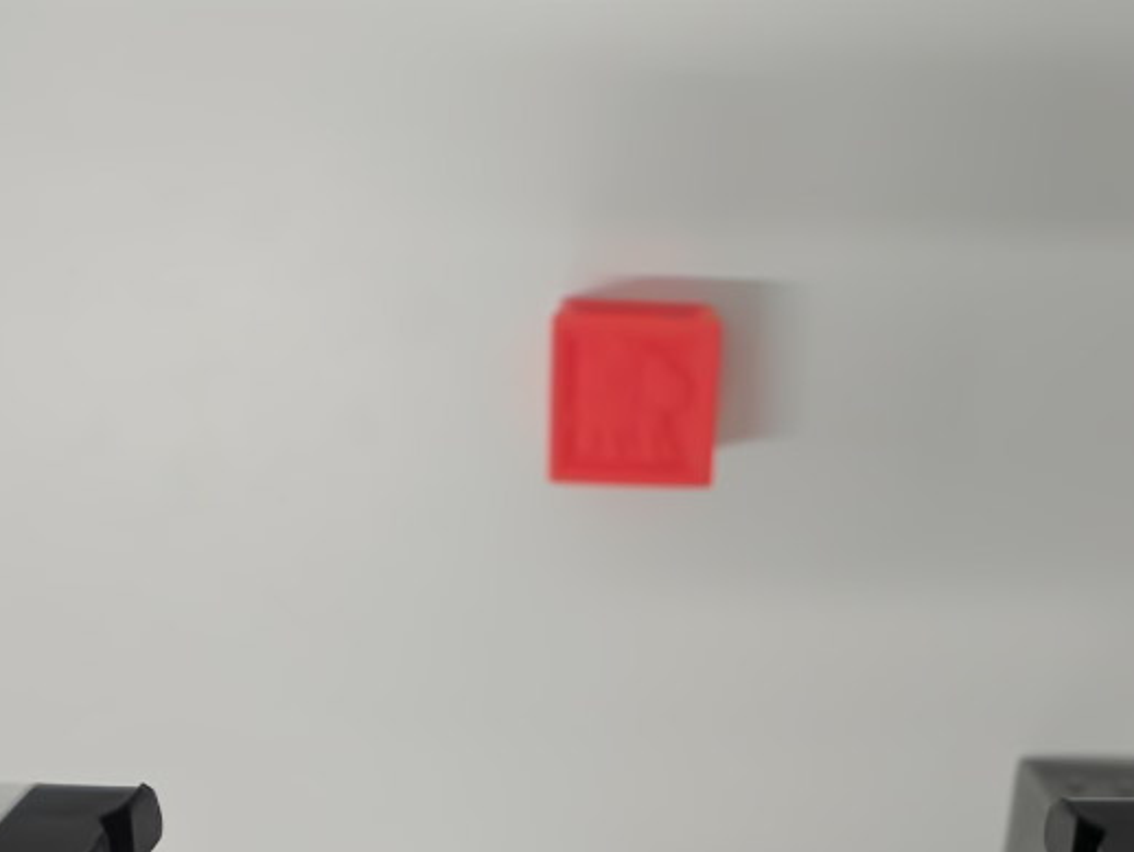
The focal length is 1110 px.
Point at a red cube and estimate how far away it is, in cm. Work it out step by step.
Location: (633, 362)
Edges: (552, 389), (716, 396)
Apparent span = sqrt((716 - 552)**2 + (396 - 389)**2) = 164 px
True span ~ 5.3 cm
Distance from the camera = focal length * true span / apparent span = 1110 * 5.3 / 164 = 35.9 cm
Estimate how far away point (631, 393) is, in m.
0.35
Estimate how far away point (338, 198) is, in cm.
38.9
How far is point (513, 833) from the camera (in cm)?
46.0
